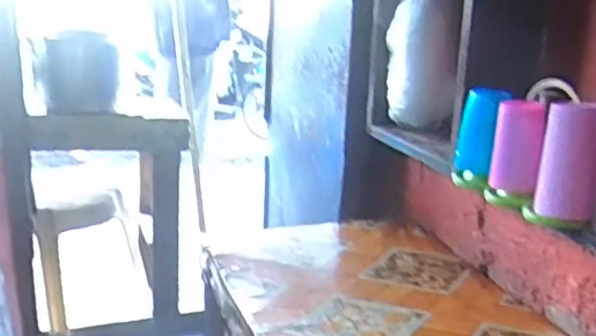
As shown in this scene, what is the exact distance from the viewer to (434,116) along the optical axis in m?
1.22

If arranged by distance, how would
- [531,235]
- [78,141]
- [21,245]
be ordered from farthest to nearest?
[78,141] > [21,245] > [531,235]

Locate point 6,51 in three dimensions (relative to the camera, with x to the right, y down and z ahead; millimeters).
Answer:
(-785, -311, 1782)

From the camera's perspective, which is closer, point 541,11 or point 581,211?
point 581,211

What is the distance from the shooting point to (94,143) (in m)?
2.04

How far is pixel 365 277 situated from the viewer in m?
1.05

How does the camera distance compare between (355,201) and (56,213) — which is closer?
(355,201)

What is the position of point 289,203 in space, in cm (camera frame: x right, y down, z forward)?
(-2.1, 9.8, 177.4)

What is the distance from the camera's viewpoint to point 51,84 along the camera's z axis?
195.6cm

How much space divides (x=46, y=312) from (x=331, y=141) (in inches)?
44.72

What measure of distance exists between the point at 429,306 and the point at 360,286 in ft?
0.40

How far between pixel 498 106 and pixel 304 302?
0.40 meters

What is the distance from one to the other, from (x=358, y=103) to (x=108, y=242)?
1.14m

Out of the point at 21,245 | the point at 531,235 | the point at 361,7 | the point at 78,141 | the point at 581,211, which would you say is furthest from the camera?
the point at 78,141

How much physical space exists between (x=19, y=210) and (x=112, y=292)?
0.44m

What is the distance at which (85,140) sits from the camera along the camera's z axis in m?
2.06

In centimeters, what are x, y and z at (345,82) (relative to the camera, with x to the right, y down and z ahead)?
(9.6, -17.0, 131.2)

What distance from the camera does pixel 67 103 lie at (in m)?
2.00

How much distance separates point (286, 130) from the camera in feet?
5.91

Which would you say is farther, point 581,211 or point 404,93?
point 404,93

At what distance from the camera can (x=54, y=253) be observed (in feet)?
6.52

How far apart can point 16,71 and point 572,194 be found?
158.0 centimetres

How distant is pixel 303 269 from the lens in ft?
3.57
